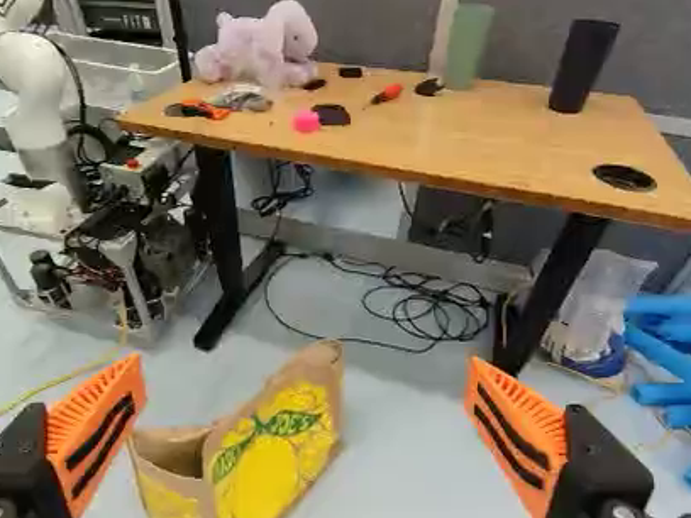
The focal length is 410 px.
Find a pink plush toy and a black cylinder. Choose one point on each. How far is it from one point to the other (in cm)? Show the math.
Pink plush toy: at (259, 43), depth ≈ 91.2 cm
Black cylinder: at (580, 65), depth ≈ 81.4 cm
Gap in the image plane ≈ 66.9 cm
Depth gap = 91.2 − 81.4 = 9.8 cm
Distance = √(gap in the image plane² + depth gap²) = √(66.9² + 9.8²) = 67.6 cm
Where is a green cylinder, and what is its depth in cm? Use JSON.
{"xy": [468, 43], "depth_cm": 91.8}
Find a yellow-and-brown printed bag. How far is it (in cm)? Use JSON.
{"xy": [271, 478], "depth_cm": 87.3}
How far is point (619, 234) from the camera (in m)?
1.255
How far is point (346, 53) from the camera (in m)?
1.176
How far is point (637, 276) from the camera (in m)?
1.036
